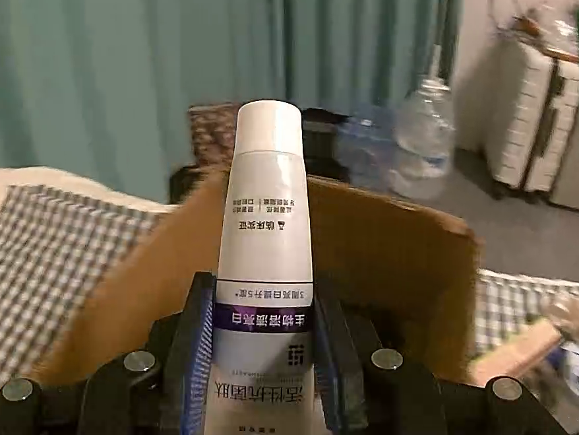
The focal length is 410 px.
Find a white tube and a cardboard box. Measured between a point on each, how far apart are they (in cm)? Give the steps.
White tube: pixel (262, 385), depth ≈ 9.7 cm
Cardboard box: pixel (401, 260), depth ≈ 31.5 cm
Gap in the image plane ≈ 11.7 cm
Depth gap = 31.5 - 9.7 = 21.8 cm
Distance = √(gap in the image plane² + depth gap²) = √(11.7² + 21.8²) = 24.7 cm
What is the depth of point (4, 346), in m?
0.34
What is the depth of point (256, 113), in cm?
12.8
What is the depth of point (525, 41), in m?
1.27
